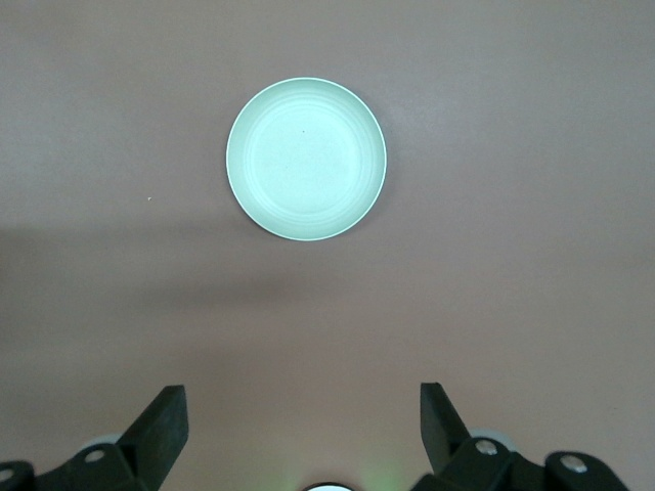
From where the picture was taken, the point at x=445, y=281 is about 0.618 meters away.
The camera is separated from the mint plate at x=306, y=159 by 0.575 meters.
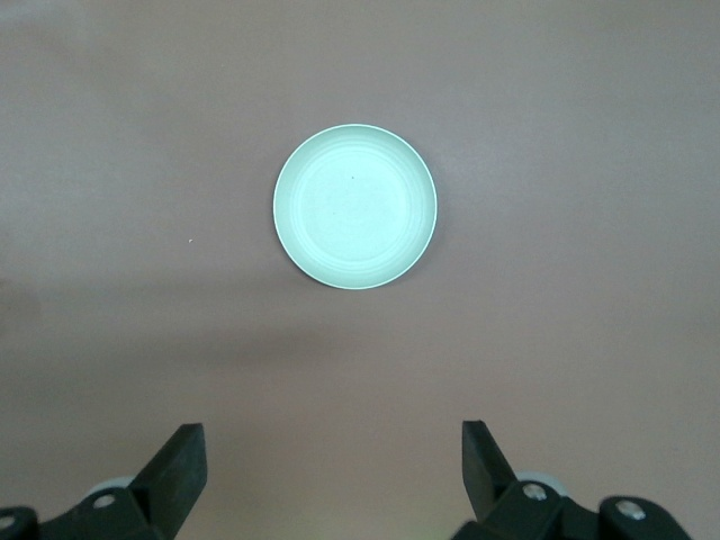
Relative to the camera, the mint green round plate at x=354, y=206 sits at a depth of 0.618 meters.
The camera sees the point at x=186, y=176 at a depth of 0.612 meters.
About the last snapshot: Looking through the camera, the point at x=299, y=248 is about 0.617 meters away.
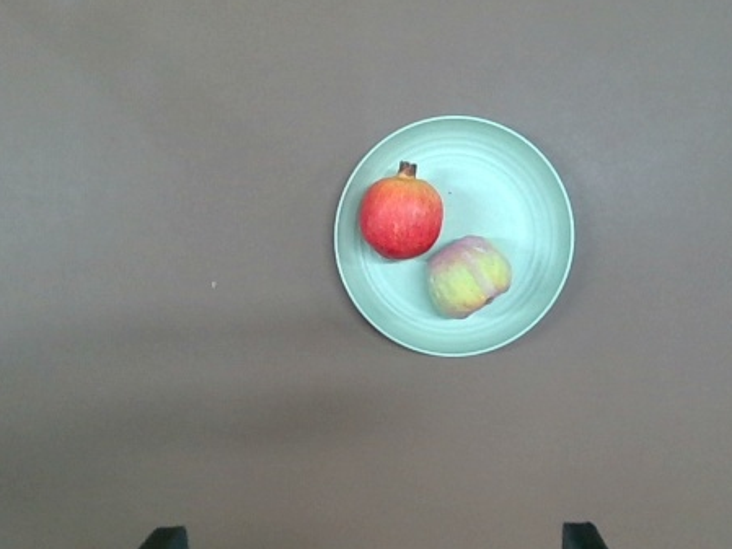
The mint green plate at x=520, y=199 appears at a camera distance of 0.602 meters.
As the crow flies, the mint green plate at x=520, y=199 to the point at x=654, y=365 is 0.212 meters.
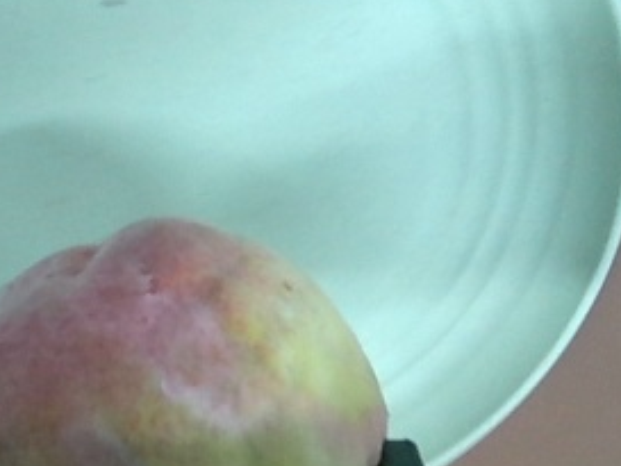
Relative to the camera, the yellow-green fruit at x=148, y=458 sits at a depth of 0.125 meters.
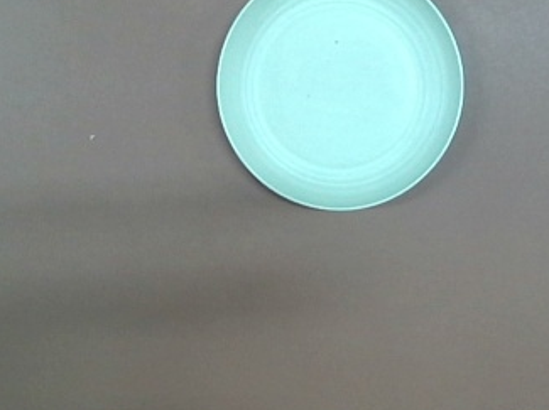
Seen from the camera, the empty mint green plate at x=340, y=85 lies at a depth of 0.610 meters.
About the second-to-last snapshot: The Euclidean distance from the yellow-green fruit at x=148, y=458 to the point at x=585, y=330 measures 0.182 meters.
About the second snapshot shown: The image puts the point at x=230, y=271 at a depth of 0.631 meters.
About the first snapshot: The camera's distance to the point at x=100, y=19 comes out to 0.534 meters.
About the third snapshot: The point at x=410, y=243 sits 0.556 meters from the camera.
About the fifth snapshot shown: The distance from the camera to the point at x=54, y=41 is 0.635 meters.
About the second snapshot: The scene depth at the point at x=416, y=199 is 0.613 meters.
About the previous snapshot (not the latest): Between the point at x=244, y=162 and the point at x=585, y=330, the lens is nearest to the point at x=244, y=162.
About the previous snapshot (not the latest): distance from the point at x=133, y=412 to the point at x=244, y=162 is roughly 0.113 meters
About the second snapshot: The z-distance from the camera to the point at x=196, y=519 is 0.684 meters.
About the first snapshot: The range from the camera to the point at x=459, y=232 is 0.601 meters.
